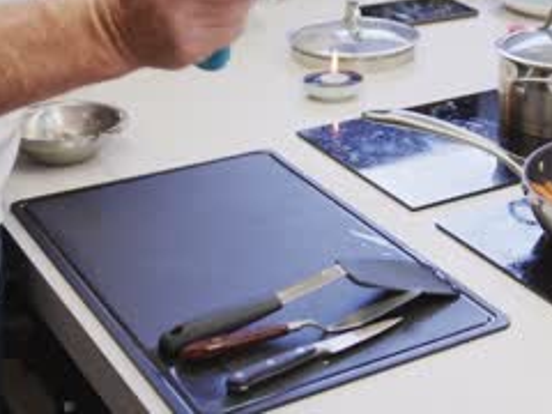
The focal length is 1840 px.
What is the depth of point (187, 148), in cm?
242.1
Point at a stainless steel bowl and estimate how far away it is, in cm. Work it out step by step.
Position in the image: (67, 129)
Endpoints: (21, 141), (125, 118)
Apparent size = √((125 − 21)² + (141 − 118)²) = 107 px
Physical size ≈ 13.9 cm
Distance from the camera = focal length × physical size ÷ apparent size = 1840 × 13.9 ÷ 107 = 239.0 cm
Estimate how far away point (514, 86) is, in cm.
242.0
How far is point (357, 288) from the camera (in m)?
2.055
